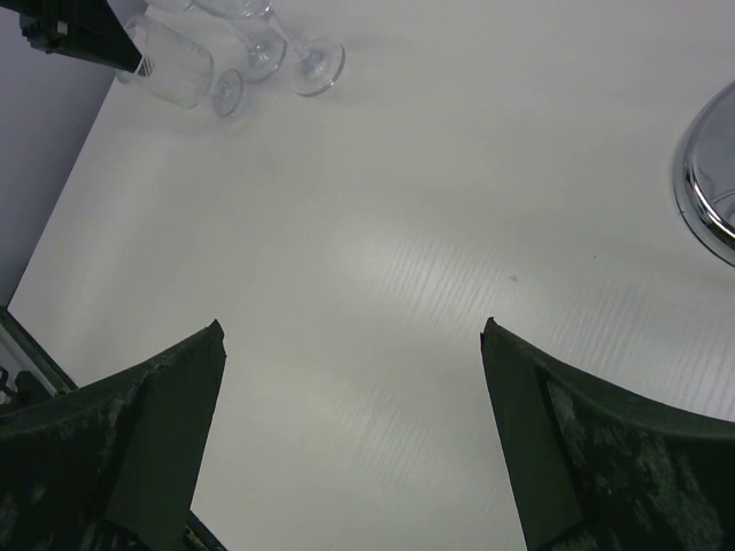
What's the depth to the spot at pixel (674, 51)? 12.5 inches
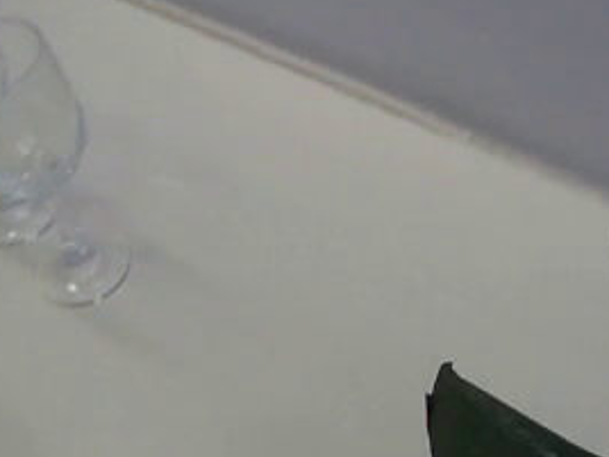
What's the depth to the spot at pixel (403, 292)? 23.6 inches
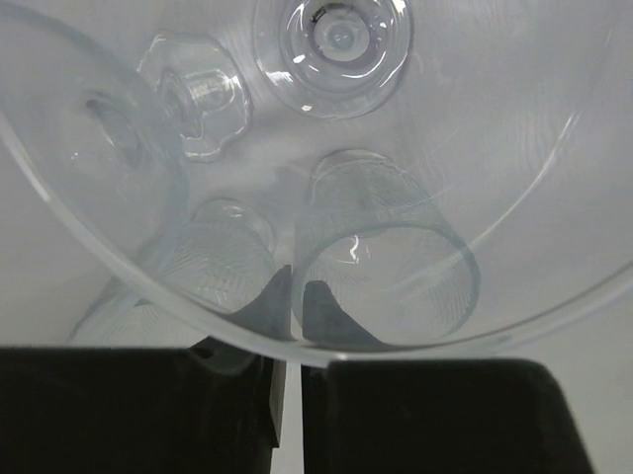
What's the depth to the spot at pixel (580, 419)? 13.3 inches
